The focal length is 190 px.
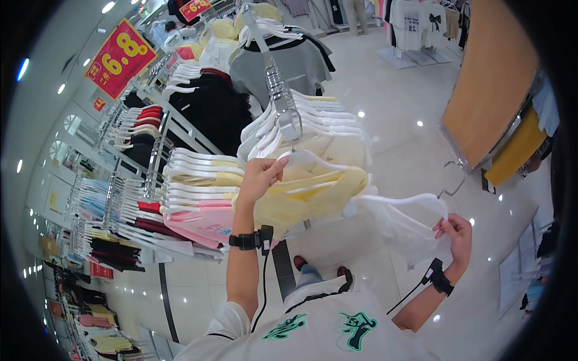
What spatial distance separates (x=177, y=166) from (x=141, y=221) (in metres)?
0.356

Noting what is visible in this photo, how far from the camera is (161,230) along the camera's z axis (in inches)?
26.10

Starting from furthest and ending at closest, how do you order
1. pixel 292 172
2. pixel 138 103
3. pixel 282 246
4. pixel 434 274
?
pixel 138 103
pixel 282 246
pixel 292 172
pixel 434 274

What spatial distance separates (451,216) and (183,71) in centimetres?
110.5

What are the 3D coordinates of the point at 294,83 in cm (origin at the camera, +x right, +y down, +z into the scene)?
(4.8, -42.7, 76.3)

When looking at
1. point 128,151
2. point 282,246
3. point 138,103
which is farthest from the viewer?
point 138,103

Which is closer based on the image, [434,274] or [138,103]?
[434,274]

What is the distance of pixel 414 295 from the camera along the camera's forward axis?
0.982ft

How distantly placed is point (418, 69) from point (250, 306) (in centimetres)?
271.1

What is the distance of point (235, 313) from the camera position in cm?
27.2

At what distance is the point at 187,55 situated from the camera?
1.383 m

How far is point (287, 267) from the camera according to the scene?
1336 millimetres

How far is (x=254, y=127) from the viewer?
59.3cm

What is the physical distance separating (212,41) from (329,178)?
1.576 meters

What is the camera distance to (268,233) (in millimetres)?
405

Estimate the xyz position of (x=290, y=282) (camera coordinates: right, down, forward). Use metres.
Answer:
(0.052, 0.826, 1.287)

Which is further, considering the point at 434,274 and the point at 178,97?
the point at 178,97

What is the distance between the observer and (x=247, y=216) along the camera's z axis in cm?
38.0

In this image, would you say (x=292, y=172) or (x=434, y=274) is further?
(x=292, y=172)

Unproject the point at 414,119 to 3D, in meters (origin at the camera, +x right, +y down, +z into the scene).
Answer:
(2.205, -0.987, 2.453)

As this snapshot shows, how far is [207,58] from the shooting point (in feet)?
4.150

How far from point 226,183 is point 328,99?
1.472 ft

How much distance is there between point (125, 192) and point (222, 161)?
57.5 centimetres
